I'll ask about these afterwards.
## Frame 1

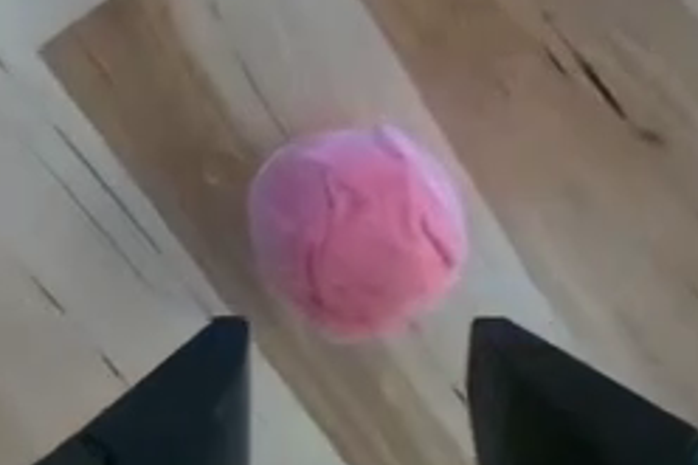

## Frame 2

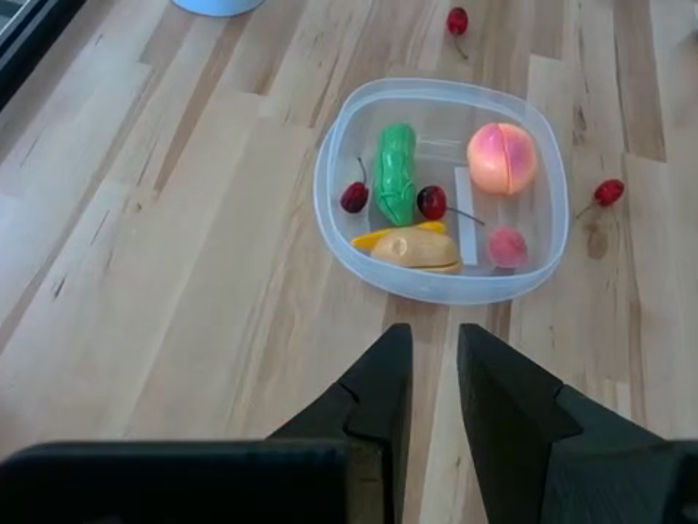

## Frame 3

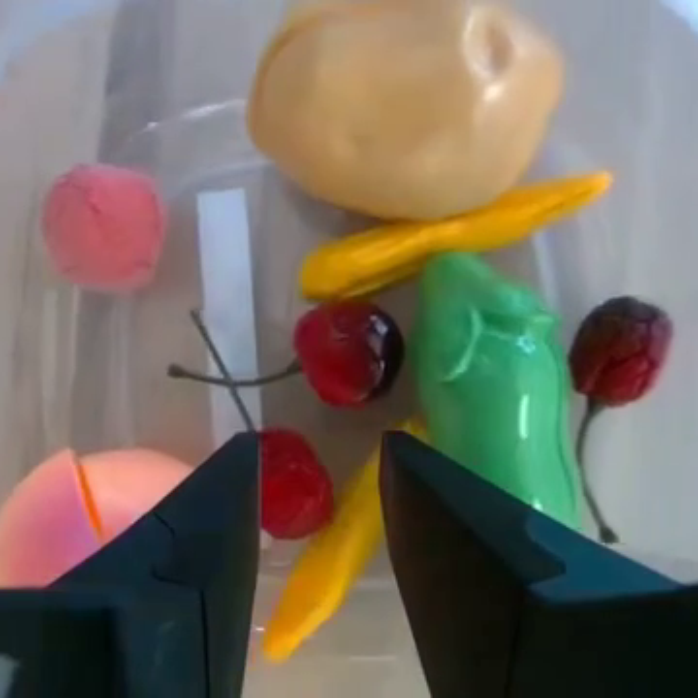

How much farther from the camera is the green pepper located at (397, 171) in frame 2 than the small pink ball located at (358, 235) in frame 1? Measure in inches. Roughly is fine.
8
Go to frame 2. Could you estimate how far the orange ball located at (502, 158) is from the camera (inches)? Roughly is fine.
13
